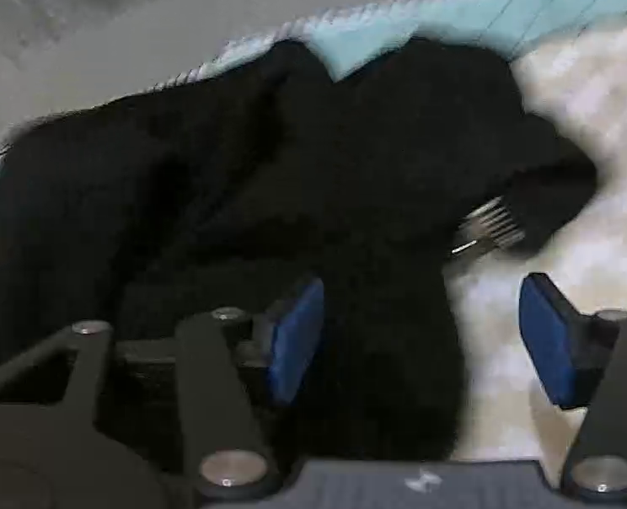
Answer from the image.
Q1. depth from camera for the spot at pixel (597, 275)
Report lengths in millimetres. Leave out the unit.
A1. 223

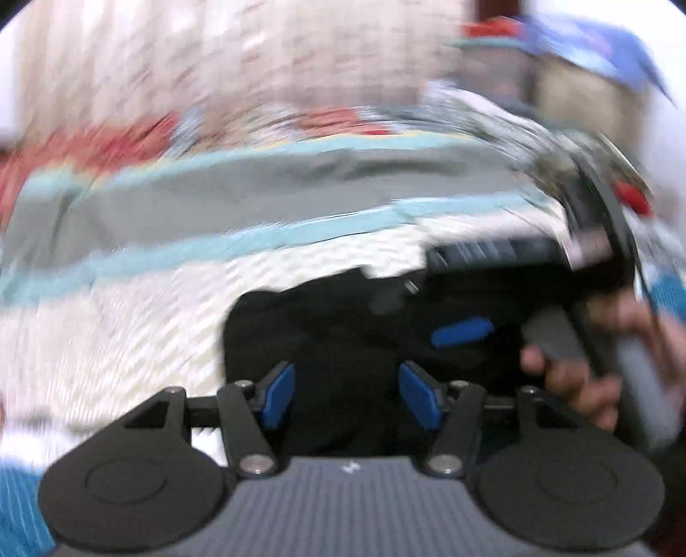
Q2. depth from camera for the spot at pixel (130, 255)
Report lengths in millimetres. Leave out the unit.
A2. 454

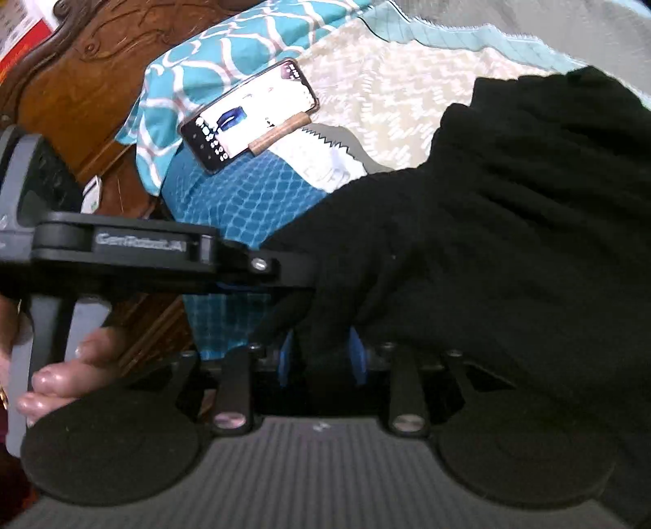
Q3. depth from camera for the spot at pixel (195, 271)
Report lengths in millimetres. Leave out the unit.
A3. 107

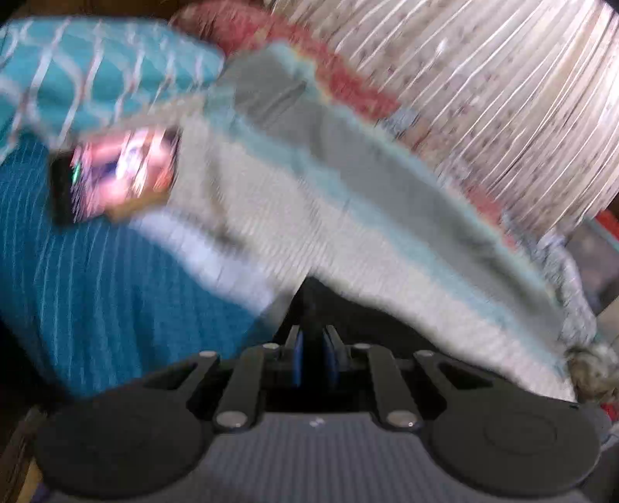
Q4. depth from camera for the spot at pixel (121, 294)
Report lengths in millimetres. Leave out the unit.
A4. 167

